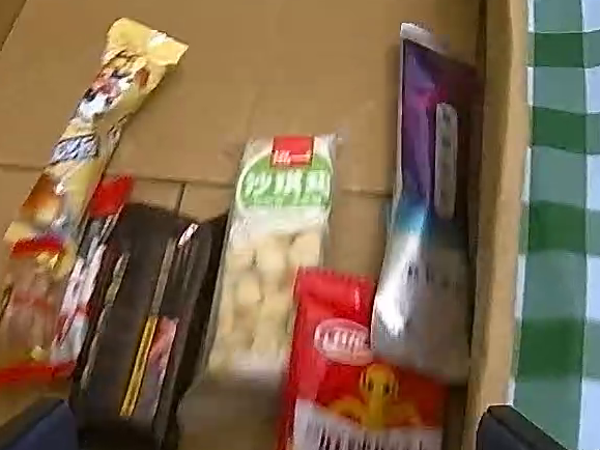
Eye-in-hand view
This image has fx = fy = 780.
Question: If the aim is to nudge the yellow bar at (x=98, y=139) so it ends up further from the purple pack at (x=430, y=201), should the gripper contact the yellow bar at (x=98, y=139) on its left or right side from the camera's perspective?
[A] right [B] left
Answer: [A] right

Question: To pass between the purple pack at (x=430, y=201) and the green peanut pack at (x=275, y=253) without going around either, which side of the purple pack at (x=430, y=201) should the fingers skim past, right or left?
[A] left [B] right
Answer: [A] left

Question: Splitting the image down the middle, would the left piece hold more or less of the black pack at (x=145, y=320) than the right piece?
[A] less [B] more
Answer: [B] more

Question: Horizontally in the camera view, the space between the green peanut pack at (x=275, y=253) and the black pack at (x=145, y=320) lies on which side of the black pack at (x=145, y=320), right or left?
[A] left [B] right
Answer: [B] right

